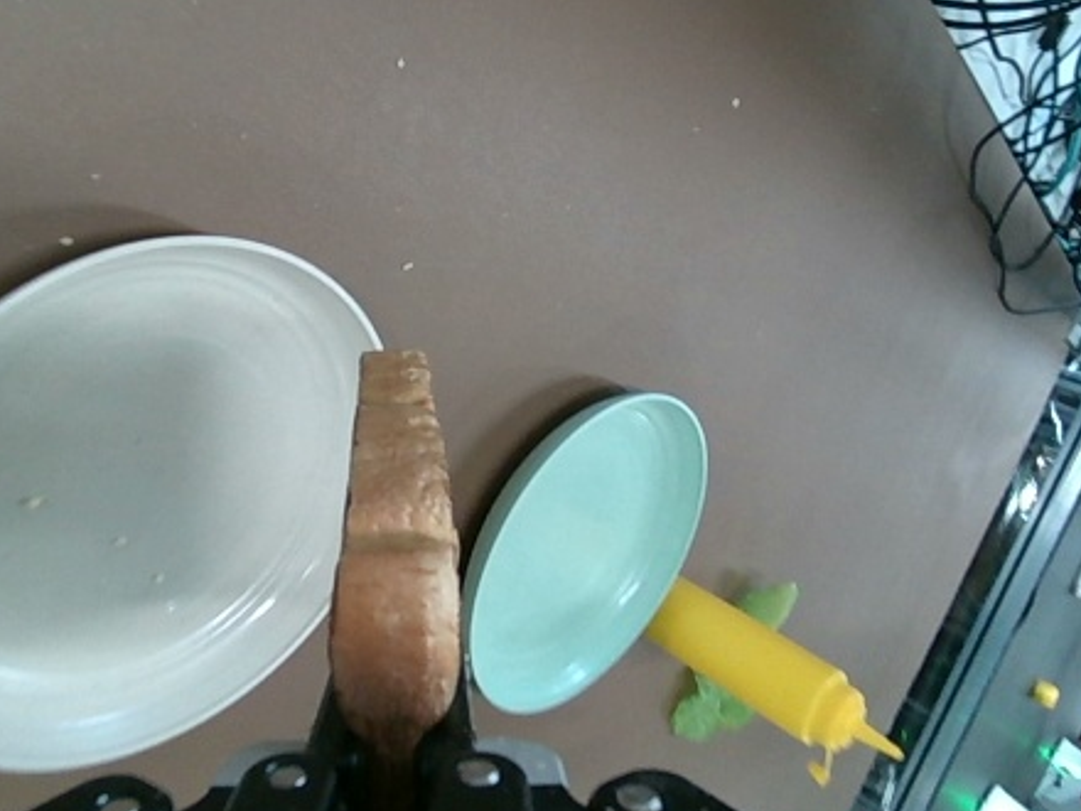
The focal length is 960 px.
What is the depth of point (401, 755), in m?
0.124
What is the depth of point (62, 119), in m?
0.282
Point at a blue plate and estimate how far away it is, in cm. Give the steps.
Pixel: (585, 539)
Endpoints: (501, 708), (659, 394)
Apparent span = √((659 - 501)² + (708 - 394)²) = 352 px
Physical span ≈ 19.6 cm
Distance = focal length × physical span / apparent span = 960 × 19.6 / 352 = 53.5 cm
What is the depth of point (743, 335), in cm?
62.0
